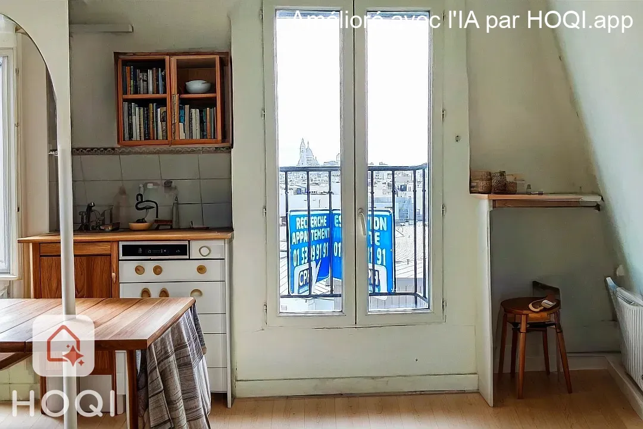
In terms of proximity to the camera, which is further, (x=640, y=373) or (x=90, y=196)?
(x=90, y=196)

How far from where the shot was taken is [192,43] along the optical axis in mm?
3248

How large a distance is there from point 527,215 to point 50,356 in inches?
111

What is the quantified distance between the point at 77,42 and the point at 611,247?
3.66m

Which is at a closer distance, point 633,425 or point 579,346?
point 633,425

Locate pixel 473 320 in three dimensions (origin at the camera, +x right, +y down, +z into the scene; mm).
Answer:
(917, 637, 3072)

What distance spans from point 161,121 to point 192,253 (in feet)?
2.77

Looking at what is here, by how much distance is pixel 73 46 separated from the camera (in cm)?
325

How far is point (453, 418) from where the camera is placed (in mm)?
2734

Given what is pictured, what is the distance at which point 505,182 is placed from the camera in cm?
303

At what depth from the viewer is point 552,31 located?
307 centimetres

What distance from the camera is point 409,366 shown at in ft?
10.1

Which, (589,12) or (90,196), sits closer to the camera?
(589,12)

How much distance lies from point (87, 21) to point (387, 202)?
2.21 metres

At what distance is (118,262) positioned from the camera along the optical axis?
286cm

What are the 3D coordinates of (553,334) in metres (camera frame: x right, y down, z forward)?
(1.52, 0.79, 3.34)

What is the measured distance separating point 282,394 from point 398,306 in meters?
0.87

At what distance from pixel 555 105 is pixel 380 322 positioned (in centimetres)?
176

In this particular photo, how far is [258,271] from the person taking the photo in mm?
3023

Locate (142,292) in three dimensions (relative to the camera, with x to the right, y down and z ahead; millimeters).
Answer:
(-1008, 438, 2873)

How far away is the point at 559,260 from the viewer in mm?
3320
